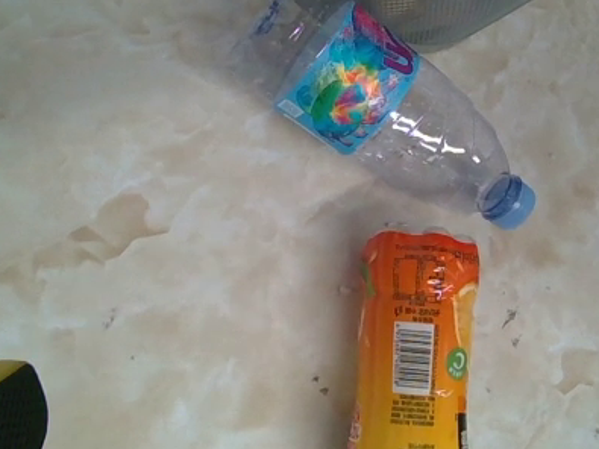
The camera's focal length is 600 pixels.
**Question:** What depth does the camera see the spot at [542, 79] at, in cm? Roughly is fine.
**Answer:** The range from the camera to the spot at [542, 79] is 44cm.

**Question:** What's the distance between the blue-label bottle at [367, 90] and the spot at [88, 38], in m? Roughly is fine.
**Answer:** A string stretched from the blue-label bottle at [367, 90] to the spot at [88, 38] would measure 0.15m.

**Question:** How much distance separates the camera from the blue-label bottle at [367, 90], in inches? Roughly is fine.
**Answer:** The distance from the camera to the blue-label bottle at [367, 90] is 12in.

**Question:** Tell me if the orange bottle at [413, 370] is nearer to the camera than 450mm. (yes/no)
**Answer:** yes

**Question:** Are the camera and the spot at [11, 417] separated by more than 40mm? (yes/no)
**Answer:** yes

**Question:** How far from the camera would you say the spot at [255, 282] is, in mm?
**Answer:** The z-distance from the camera to the spot at [255, 282] is 323mm.

